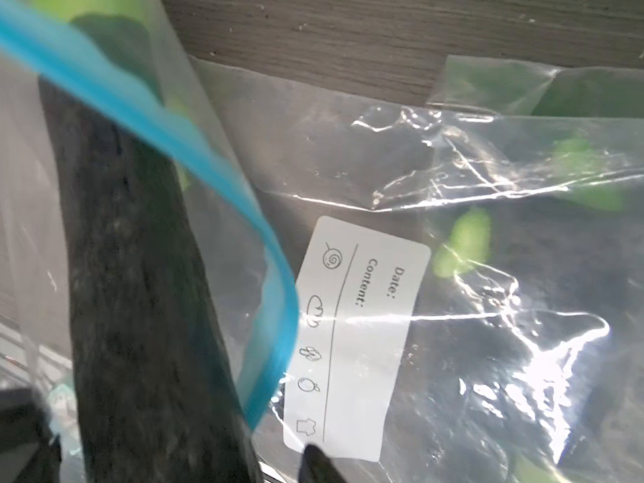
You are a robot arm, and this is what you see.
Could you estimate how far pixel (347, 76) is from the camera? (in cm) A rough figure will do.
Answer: roughly 25cm
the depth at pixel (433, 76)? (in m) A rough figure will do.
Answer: roughly 0.24m
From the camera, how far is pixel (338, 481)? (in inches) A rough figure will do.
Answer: roughly 3in
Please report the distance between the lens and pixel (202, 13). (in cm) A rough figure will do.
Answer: roughly 24cm
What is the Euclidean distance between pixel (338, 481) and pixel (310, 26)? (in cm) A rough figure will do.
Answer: roughly 21cm
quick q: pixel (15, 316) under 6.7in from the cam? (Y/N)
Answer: N
